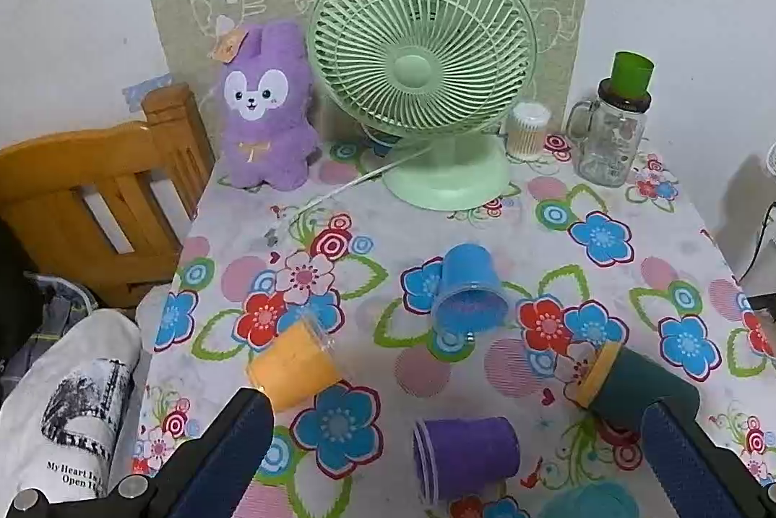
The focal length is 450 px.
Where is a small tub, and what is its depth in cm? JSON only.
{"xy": [529, 129], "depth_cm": 59.2}
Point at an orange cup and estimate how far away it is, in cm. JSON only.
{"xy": [295, 361], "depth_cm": 35.1}
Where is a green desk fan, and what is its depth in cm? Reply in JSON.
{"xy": [424, 65], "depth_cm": 36.2}
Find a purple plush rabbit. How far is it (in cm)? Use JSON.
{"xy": [266, 108], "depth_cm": 49.7}
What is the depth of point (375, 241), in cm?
52.1
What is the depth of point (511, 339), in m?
0.442
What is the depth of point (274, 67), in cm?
48.6
